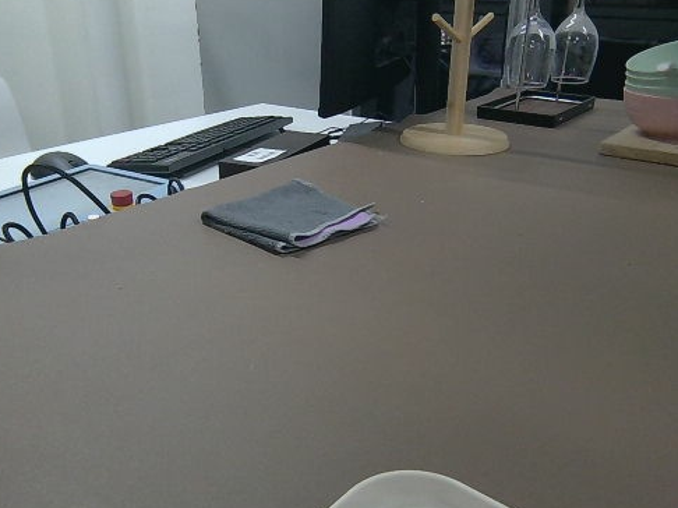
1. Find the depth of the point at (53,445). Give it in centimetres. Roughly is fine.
31 centimetres
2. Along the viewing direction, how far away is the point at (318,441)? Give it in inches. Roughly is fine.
13 inches
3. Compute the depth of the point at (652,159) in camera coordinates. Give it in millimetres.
810 millimetres
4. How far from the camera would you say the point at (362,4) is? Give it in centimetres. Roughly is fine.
96 centimetres
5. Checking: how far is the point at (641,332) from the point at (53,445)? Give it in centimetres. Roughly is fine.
35 centimetres
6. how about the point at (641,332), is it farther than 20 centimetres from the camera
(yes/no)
Yes
